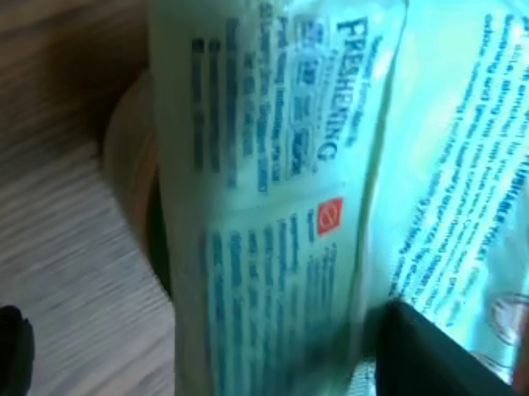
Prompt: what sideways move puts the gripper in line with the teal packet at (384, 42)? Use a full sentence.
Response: Measured left/right from the fingertips, the teal packet at (384, 42) sits 26 mm right.

